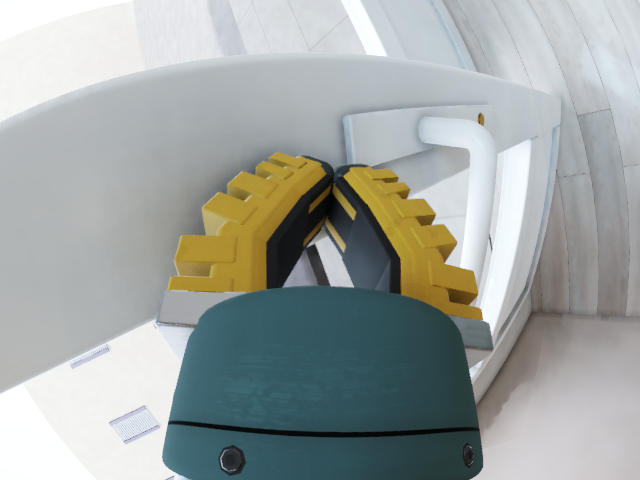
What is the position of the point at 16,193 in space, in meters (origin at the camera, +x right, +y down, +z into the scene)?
(-0.103, -0.016, 0.060)

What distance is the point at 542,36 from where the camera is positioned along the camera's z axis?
0.653 meters

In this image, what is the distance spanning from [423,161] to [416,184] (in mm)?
18

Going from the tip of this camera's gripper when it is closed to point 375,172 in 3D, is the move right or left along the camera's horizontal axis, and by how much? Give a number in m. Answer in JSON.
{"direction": "right", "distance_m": 0.018}

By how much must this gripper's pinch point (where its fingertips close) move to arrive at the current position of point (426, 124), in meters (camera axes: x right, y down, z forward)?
(0.065, -0.060, 0.052)

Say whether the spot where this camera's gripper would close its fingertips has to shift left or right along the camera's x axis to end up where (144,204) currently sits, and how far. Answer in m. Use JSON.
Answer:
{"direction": "left", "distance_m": 0.068}

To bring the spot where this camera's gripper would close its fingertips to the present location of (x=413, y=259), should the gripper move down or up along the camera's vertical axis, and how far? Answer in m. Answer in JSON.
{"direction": "down", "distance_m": 0.020}

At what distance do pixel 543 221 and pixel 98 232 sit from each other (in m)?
1.190

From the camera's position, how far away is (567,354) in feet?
2.491

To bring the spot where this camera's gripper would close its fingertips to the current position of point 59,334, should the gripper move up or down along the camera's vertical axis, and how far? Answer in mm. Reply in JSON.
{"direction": "down", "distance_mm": 52}

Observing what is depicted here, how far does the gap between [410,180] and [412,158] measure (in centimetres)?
1.6

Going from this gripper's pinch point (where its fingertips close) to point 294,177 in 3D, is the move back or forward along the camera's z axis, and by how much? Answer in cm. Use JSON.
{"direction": "back", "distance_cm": 2.0}

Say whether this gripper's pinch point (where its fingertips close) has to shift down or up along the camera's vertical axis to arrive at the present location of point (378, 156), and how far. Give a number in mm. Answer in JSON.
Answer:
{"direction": "up", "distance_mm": 33}

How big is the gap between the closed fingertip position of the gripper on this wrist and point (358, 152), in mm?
47

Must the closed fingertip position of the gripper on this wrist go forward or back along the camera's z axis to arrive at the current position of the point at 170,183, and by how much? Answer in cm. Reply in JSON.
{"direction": "back", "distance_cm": 1.9}

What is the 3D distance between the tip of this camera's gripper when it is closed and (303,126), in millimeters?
41

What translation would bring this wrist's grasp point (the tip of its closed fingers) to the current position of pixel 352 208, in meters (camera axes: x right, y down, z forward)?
(0.008, 0.003, -0.016)

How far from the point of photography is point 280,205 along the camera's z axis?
0.087m

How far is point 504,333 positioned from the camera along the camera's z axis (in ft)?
2.812

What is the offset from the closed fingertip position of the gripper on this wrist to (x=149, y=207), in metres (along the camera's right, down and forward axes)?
(-0.067, 0.002, -0.021)
